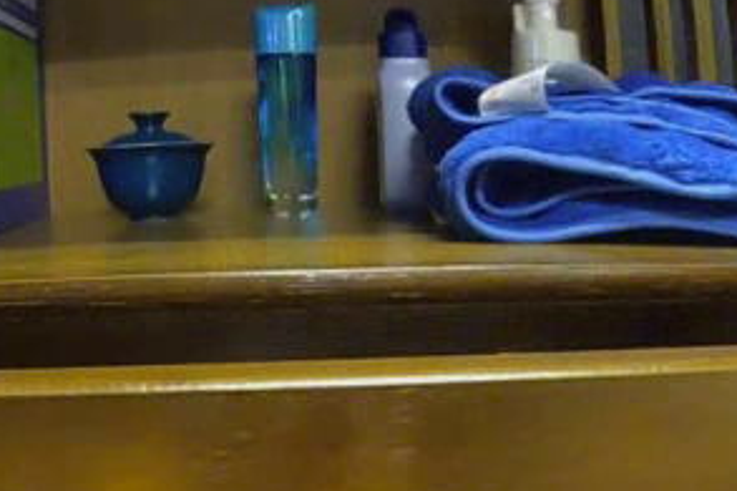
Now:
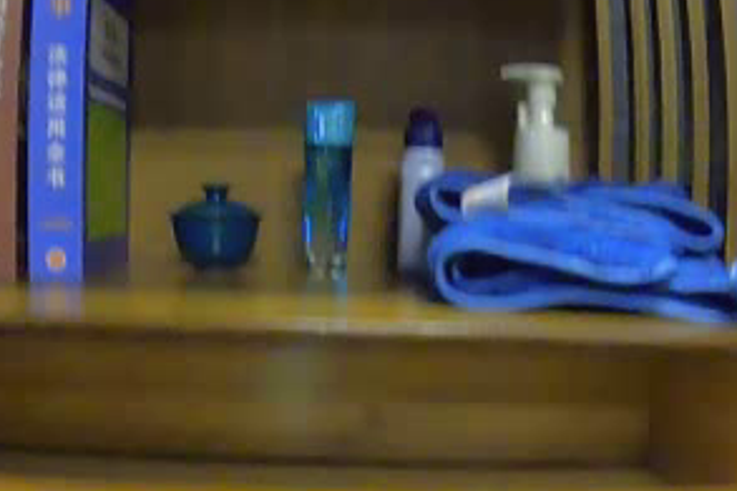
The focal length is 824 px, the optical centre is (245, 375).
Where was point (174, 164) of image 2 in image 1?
[96, 97]
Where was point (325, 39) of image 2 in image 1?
out of view
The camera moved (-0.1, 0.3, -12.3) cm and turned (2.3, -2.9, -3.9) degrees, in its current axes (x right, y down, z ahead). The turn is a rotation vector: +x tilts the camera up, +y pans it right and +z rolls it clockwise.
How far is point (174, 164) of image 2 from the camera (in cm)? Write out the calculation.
Match in image 1: (96, 97)
Lens distortion: too large to triangulate
Depth by eye ≈ 66.5 cm
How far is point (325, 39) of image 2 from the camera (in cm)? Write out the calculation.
Match in image 1: out of view, so can't triangulate
Depth by eye ≈ 63.2 cm
